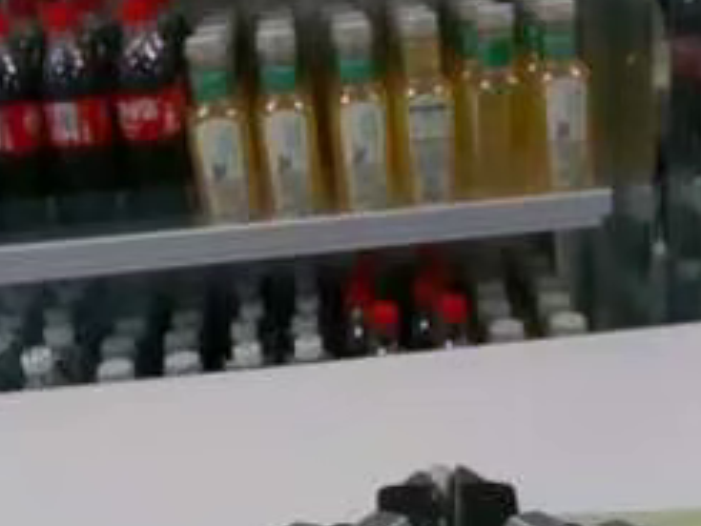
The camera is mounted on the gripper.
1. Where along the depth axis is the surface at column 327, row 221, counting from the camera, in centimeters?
Maybe 98.8 cm.
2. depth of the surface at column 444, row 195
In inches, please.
It's roughly 39.8 in from the lens.
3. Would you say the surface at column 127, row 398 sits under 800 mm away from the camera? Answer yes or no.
Yes.
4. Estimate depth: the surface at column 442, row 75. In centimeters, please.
Looks like 99.0 cm.
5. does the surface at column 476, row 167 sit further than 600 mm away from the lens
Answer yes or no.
Yes.
